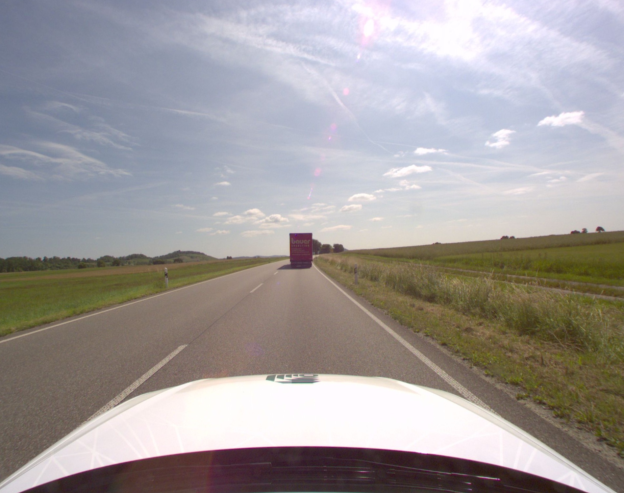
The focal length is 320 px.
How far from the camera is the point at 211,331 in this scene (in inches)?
246

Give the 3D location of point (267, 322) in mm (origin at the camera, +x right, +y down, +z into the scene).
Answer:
(-1017, 1698, 7107)

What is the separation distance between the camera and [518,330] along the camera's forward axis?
20.7 ft

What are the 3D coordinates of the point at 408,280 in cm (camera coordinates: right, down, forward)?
(346, 122, 1197)

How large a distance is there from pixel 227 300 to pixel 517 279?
12.8m

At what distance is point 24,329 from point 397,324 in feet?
27.8

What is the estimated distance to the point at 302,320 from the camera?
7.34 meters

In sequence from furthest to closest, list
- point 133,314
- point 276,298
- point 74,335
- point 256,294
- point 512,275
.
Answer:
1. point 512,275
2. point 256,294
3. point 276,298
4. point 133,314
5. point 74,335

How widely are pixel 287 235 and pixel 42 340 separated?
2949 cm

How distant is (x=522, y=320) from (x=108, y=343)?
7.71m

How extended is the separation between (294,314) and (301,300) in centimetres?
263

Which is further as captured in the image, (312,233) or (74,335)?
(312,233)

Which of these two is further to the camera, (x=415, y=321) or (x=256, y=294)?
(x=256, y=294)

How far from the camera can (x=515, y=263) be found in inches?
746

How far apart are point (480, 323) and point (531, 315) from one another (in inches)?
38.4

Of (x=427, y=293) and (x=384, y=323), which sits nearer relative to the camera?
(x=384, y=323)

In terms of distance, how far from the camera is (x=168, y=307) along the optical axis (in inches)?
374

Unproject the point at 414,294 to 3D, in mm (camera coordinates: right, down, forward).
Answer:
(3483, 1630, 11229)

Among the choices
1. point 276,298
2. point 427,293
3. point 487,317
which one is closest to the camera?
point 487,317

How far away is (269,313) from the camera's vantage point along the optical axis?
8247mm

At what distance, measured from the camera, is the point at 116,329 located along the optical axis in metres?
6.63

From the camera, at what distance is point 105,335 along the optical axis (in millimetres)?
6026

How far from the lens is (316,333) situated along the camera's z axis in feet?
20.3
